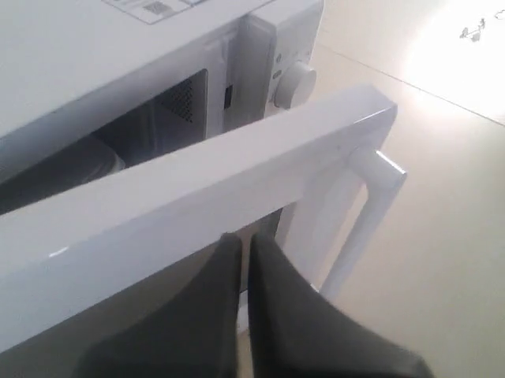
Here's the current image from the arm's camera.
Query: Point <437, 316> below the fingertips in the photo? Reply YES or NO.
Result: YES.
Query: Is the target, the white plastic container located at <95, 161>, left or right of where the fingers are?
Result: Left.
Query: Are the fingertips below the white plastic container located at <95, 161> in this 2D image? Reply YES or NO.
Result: YES.
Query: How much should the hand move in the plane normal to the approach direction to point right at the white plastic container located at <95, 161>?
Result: Left: 0.140 m / down: 0.042 m.
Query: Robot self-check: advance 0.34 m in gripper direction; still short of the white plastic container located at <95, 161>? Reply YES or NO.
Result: NO.
